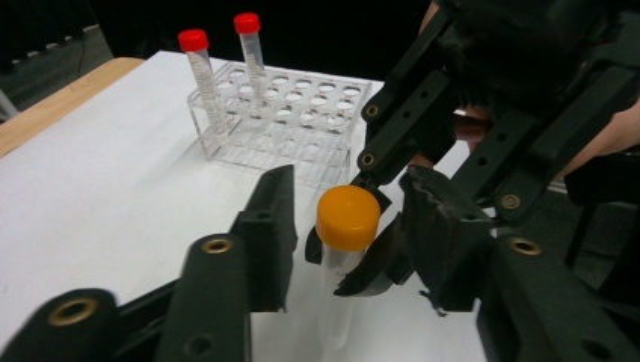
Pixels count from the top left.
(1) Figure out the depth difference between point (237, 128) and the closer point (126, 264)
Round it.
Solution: 2 in
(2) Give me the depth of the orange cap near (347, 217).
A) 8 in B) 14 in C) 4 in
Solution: C) 4 in
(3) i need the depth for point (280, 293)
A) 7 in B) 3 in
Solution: B) 3 in
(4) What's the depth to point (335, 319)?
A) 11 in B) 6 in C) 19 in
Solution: B) 6 in
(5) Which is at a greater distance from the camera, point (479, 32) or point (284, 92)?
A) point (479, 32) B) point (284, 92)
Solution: B) point (284, 92)
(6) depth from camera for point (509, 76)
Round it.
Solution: 5 in
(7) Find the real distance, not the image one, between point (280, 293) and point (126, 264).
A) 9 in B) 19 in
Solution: A) 9 in
